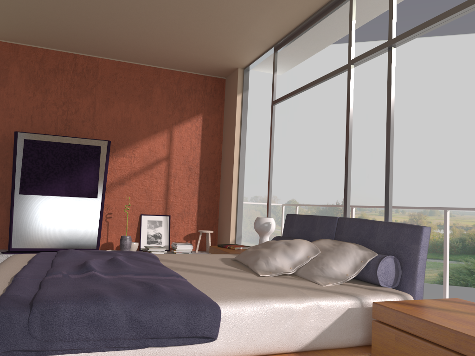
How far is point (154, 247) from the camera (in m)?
5.996
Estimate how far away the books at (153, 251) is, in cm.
601.0
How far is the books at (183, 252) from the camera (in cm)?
611.9
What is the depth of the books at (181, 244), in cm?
613.4
